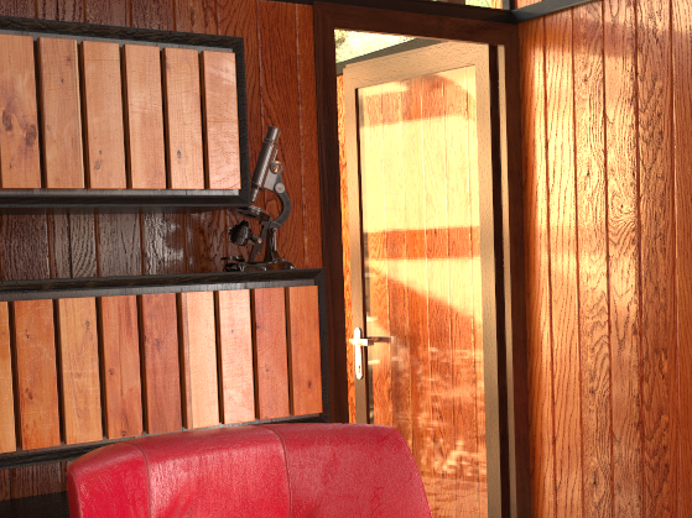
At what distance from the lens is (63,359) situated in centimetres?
230

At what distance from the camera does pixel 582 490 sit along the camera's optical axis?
10.7ft

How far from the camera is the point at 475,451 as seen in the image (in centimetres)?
356

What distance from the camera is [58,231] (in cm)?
262

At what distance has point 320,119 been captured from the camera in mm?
3037

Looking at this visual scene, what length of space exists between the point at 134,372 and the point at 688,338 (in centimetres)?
149

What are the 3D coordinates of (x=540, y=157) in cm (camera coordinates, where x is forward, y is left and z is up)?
(339, -59, 31)

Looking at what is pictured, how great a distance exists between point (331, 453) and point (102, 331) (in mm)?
818

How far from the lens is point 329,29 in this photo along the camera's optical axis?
3.06 meters

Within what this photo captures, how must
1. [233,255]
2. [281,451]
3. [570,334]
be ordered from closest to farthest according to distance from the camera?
[281,451]
[233,255]
[570,334]

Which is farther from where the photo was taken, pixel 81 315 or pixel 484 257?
pixel 484 257

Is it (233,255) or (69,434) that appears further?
(233,255)

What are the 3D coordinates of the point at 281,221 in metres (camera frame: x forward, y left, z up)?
(2.72, 0.16, 0.09)

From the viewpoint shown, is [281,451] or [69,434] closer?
[281,451]

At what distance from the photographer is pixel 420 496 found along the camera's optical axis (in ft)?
5.53

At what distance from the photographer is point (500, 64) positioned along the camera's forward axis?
343cm

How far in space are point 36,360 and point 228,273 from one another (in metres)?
0.50

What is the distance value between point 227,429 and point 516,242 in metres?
1.86

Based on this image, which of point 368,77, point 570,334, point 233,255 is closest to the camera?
point 233,255

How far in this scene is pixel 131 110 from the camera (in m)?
2.40

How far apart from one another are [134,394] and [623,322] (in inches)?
57.5

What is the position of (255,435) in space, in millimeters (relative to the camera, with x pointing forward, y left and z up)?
(1722, 143, -280)

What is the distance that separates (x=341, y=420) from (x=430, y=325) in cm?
74
